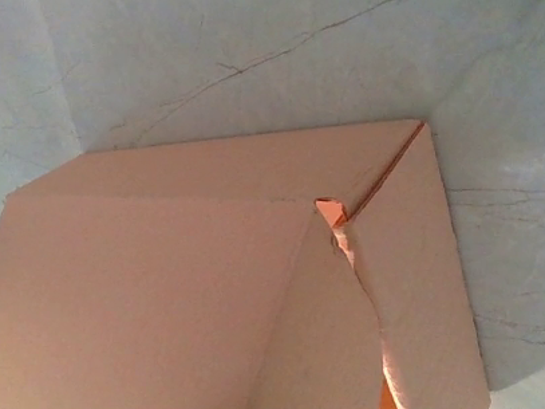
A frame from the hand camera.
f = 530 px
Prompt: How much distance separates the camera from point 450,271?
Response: About 14.4 cm

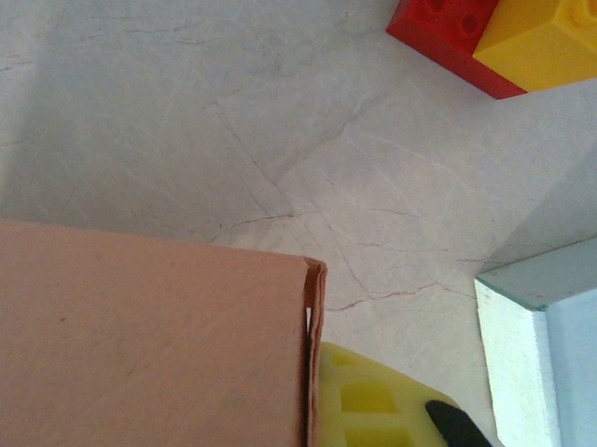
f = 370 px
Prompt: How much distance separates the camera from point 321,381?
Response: About 7.0 cm

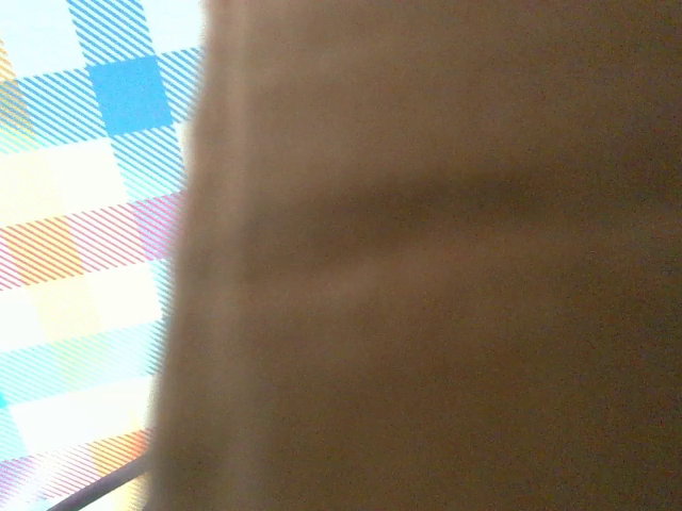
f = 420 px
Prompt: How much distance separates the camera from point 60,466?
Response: About 65.7 cm

